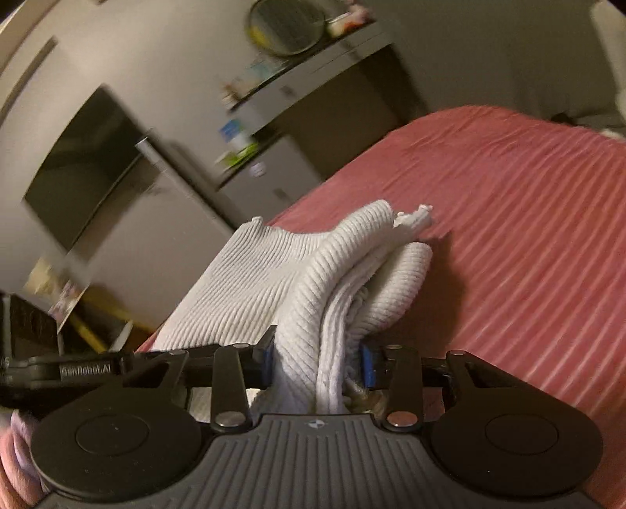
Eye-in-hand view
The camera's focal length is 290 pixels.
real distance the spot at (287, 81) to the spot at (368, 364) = 1309 millimetres
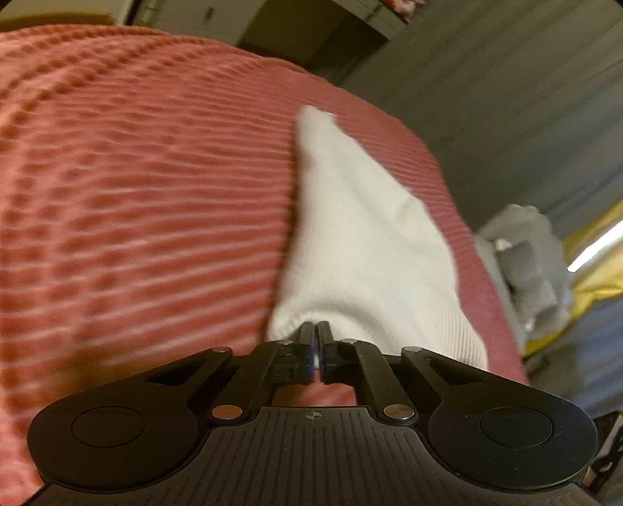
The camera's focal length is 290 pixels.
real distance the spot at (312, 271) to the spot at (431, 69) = 1461 millimetres
